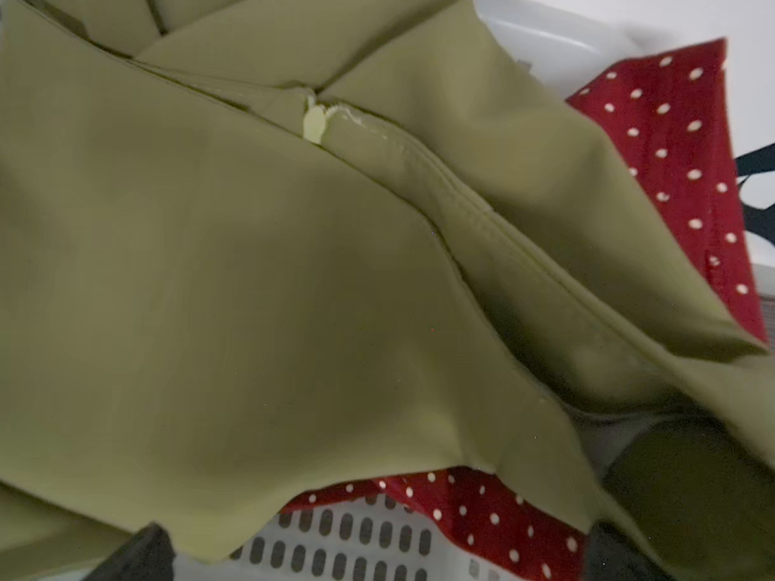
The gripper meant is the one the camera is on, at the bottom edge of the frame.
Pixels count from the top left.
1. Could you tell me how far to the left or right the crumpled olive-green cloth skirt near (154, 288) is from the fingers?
8 centimeters to the left
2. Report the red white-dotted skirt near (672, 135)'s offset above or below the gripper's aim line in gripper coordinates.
7 centimeters up
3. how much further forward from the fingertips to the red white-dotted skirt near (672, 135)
about 9 centimeters
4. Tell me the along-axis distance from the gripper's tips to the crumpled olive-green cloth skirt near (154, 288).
about 8 centimeters
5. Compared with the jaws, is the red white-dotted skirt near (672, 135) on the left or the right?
right
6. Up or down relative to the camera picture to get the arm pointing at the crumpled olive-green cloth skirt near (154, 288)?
up
